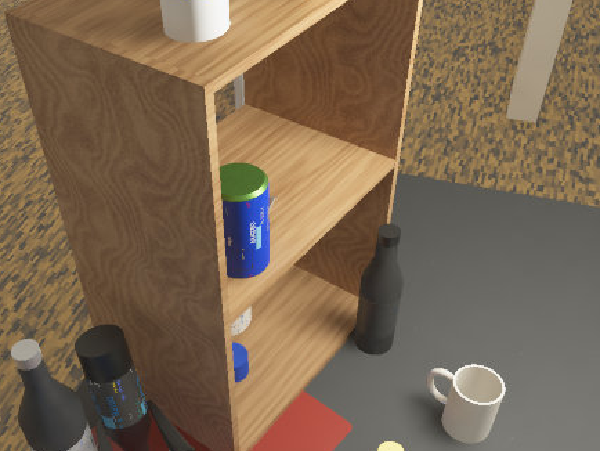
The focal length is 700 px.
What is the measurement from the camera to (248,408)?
1.011 meters

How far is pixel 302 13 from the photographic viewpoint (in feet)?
2.166

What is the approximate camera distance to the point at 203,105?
22.66 inches

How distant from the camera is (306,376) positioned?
1058 millimetres

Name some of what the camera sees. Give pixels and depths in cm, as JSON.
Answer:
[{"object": "bottle", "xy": [116, 393], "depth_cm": 79.7}]

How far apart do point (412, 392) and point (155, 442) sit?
38.5cm

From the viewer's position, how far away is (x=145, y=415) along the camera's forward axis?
33.22 inches

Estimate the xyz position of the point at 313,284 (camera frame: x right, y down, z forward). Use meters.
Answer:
(0.022, 0.101, 1.205)

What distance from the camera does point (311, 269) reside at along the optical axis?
3.991 feet

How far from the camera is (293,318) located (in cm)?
114.5

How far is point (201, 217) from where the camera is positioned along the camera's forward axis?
66.6 cm

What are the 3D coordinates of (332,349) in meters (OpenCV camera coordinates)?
(0.050, 0.193, 1.100)
